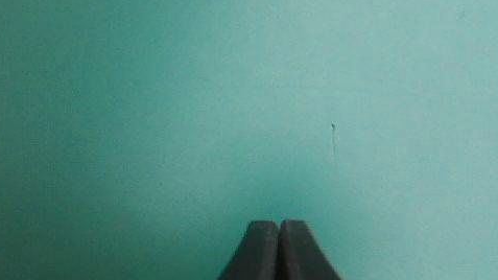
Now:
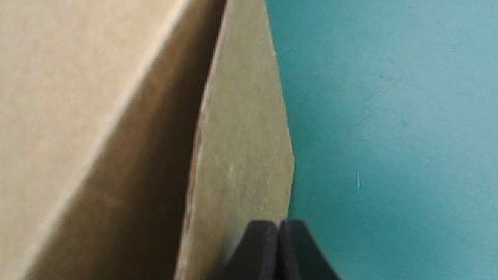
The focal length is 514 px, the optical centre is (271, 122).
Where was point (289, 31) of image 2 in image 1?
[39, 233]
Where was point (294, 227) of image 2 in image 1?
on the gripper
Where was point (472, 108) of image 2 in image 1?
out of view
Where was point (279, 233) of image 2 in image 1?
on the gripper
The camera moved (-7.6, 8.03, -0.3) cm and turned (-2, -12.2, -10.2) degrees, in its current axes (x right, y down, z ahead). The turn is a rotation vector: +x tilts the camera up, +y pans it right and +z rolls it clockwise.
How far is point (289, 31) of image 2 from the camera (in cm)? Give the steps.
Match in image 1: (39, 233)
Lens distortion: small
With the camera's turn undone = (39, 233) rotated by (2, 12.2, 10.2) degrees = (148, 177)
Parallax in y = 177 - 31 = 146 px
Pixels from centre = 177 - 122 = 55 px
Depth = (focal length × move down - pixels from centre × move ahead) / parallax = (514 × 8.03 - 55 × (-0.3)) / 146 = (4127.42 - (-16.5)) / 146 = 4143.92 / 146 = 28.4 cm
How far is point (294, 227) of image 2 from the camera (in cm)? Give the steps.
Match in image 1: it moves with the camera, so can't triangulate
Depth ≈ 11.4 cm
